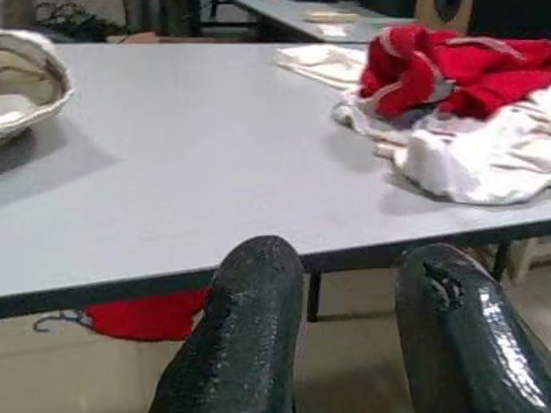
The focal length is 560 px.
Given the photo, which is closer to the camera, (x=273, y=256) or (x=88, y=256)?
(x=273, y=256)

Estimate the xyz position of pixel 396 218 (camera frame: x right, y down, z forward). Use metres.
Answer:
(0.090, 0.009, 0.420)

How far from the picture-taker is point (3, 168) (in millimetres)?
475

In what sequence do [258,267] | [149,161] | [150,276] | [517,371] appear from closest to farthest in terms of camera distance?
[517,371], [258,267], [150,276], [149,161]

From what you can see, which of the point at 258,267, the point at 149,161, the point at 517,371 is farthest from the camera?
the point at 149,161

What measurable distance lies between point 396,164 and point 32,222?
306mm

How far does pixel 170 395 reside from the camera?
0.063m

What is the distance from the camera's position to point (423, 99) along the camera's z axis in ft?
1.826

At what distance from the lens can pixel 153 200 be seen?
1.432ft

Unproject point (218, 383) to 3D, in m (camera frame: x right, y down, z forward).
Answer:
(-0.006, 0.019, 0.061)

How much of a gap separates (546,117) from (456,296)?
21.79 inches

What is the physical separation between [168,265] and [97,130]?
0.266 m

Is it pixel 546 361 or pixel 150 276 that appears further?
pixel 150 276

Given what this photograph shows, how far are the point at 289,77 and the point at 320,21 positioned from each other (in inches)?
20.45

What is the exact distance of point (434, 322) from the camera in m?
0.073

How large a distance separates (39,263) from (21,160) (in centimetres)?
17.4

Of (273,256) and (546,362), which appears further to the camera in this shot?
(273,256)

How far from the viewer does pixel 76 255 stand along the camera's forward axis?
361mm

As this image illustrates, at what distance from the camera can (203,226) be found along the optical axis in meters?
0.402

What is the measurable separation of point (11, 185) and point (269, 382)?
439mm

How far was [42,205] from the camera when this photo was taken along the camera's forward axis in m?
0.422

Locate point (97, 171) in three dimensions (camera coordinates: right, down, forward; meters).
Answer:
(-0.148, -0.029, 0.480)

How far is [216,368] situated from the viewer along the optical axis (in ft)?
0.207
